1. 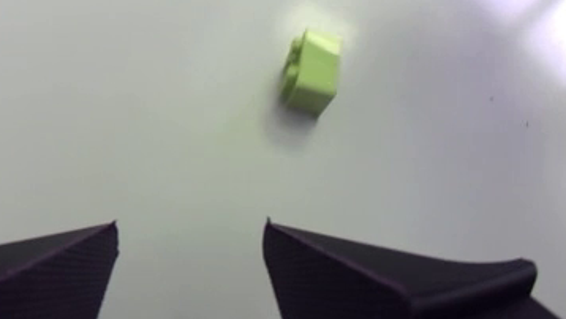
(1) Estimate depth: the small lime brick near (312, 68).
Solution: 16.0 cm
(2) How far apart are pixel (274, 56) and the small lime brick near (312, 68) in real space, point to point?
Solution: 4.0 cm
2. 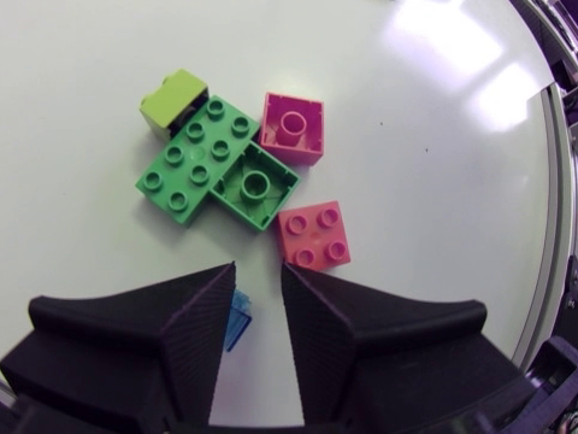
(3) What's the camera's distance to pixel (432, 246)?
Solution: 16.5 cm
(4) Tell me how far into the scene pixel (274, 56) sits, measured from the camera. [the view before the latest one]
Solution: 19.2 cm
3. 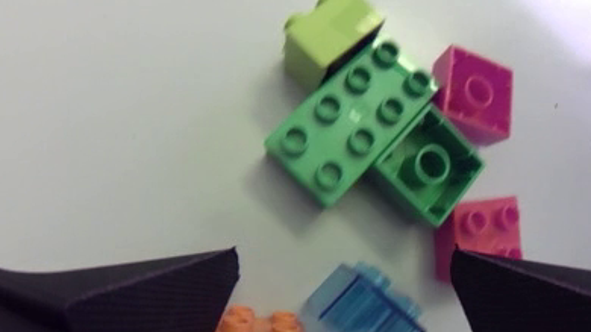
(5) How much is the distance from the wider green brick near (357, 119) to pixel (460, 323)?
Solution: 9.8 cm
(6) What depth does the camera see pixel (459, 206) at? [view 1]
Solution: 19.4 cm
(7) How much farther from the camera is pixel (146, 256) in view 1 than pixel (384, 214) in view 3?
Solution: 2.8 cm
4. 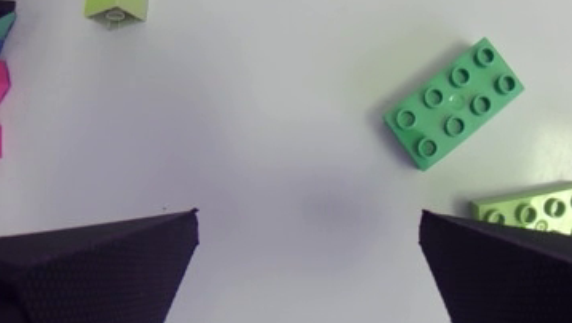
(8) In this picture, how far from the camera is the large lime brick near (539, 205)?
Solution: 13.5 cm
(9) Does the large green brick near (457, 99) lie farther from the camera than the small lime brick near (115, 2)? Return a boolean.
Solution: false
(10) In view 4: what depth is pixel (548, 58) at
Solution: 14.7 cm
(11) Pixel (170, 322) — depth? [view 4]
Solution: 21.4 cm
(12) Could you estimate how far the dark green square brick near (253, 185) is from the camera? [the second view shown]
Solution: 13.0 cm
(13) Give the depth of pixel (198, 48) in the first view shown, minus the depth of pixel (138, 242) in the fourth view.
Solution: 10.2 cm
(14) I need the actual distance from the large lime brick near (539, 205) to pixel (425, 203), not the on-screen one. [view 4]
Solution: 5.6 cm
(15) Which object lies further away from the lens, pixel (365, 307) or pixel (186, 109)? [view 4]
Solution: pixel (186, 109)
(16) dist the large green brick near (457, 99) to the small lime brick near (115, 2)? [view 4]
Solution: 19.6 cm
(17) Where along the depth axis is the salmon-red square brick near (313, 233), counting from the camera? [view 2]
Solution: 13.0 cm
